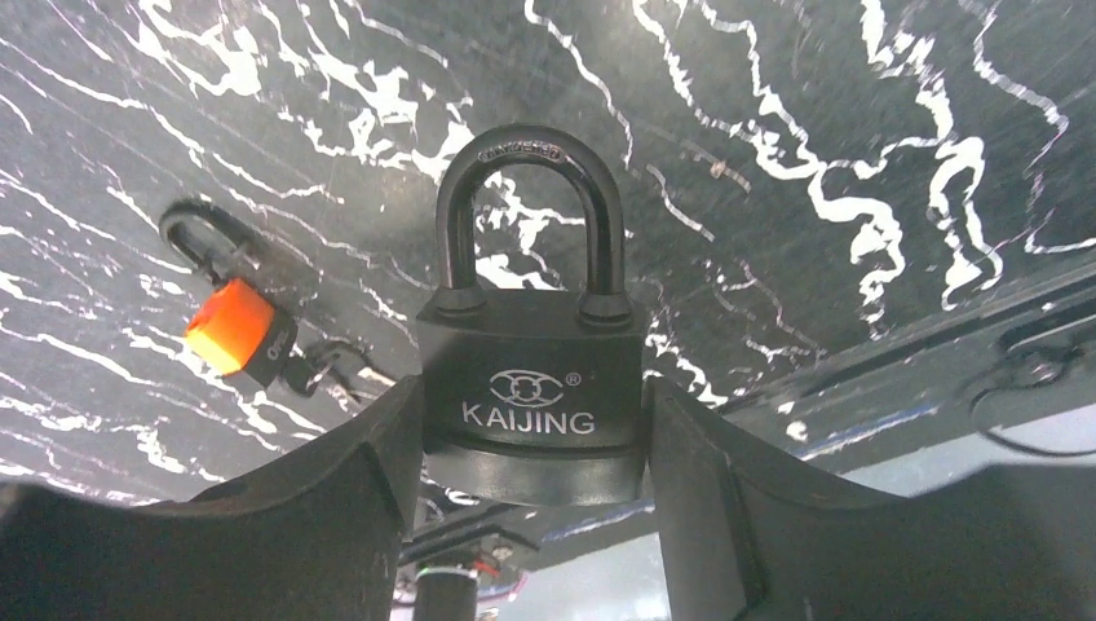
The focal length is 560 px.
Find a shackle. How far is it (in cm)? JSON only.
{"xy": [508, 145], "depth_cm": 11.3}
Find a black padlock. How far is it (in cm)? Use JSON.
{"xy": [530, 352], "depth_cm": 12.7}
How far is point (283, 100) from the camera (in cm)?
21.2
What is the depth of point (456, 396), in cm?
13.3
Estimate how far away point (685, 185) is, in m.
0.243
